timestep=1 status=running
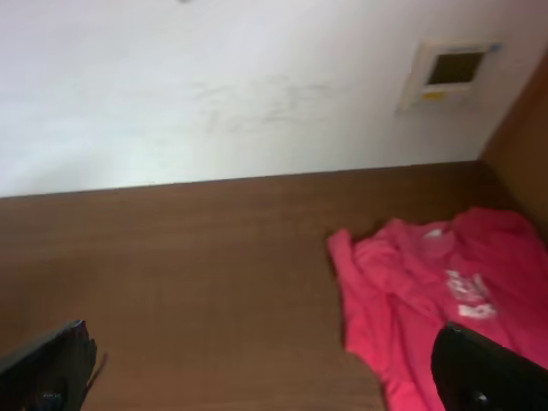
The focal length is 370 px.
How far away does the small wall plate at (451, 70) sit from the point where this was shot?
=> About 23.4 inches.
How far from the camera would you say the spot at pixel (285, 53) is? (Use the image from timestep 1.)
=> About 21.0 inches.
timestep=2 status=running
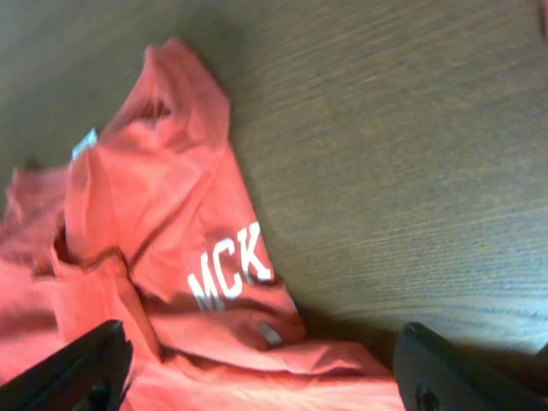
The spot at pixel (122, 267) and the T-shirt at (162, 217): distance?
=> About 2.1 inches.
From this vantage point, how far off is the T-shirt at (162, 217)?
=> About 10.9 inches.
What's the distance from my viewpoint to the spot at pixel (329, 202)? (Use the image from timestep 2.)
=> About 10.0 inches.
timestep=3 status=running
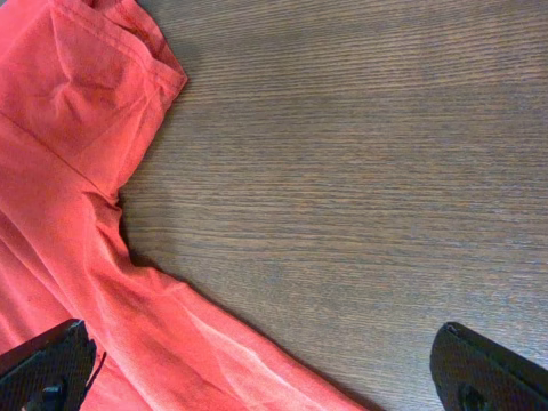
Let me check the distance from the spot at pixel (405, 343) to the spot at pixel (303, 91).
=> About 6.4 inches.
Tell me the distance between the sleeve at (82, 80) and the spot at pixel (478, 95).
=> About 10.2 inches.
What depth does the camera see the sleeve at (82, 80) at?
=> About 10.3 inches.
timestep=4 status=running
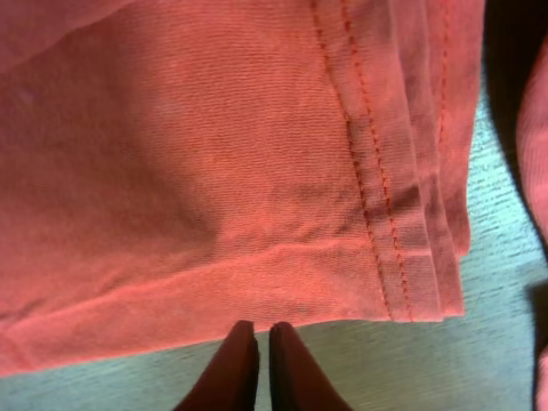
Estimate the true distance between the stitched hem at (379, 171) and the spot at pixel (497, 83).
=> About 1.4 inches.
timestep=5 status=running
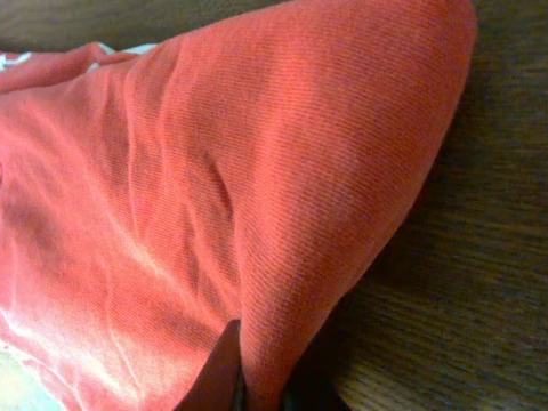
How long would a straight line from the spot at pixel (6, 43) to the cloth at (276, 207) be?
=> About 11.0 inches.
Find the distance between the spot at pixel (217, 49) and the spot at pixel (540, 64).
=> About 3.0 inches.
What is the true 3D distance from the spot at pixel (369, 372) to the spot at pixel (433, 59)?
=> About 3.1 inches.
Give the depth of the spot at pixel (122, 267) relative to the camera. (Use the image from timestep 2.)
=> About 11.3 inches.
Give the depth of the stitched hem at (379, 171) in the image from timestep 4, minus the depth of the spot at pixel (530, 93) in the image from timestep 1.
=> -21.5 inches.
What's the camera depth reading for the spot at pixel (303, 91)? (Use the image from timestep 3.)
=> About 9.3 inches.
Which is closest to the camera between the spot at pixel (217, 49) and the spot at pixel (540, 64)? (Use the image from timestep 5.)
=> The spot at pixel (540, 64).
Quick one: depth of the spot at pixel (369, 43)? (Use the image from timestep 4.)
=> About 3.3 inches.
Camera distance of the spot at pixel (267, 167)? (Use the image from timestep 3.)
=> About 9.4 inches.
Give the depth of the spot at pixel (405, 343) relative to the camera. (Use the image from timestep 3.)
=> About 8.4 inches.
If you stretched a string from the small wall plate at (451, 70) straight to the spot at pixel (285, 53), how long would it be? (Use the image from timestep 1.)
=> About 10.7 inches.
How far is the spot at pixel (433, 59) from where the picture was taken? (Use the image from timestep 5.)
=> About 2.9 inches.
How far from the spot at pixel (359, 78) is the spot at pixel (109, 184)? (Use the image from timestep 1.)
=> About 18.7 inches.
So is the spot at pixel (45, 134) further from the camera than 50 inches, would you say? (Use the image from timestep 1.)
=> No.
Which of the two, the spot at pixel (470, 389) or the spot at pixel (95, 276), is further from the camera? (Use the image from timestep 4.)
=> The spot at pixel (470, 389).
